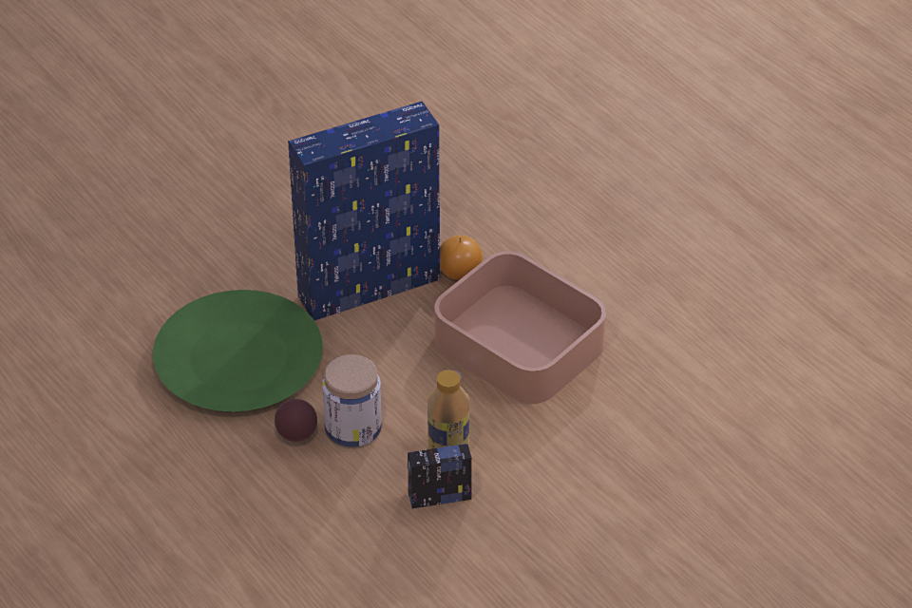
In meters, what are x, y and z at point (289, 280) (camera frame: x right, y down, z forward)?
(-0.236, -0.033, 3.262)

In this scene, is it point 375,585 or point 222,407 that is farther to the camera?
point 222,407

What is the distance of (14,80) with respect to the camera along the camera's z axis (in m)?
3.577

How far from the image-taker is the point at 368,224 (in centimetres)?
312.6

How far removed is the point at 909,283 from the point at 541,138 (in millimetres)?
601

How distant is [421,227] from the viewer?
3175 mm

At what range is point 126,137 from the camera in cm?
348.2

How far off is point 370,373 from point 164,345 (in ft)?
1.096

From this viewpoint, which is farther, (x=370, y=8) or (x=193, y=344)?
(x=370, y=8)

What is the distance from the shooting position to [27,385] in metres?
3.117

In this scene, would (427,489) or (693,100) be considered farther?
(693,100)

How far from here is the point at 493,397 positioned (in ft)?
10.181

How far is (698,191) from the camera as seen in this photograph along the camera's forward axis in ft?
11.150

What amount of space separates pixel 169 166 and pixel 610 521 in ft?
3.040

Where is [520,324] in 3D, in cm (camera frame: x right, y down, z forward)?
(8.9, 2.8, 319.7)

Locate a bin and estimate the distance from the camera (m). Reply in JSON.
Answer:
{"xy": [520, 327], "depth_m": 3.193}

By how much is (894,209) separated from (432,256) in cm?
69.5

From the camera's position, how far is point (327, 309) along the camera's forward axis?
320.1cm
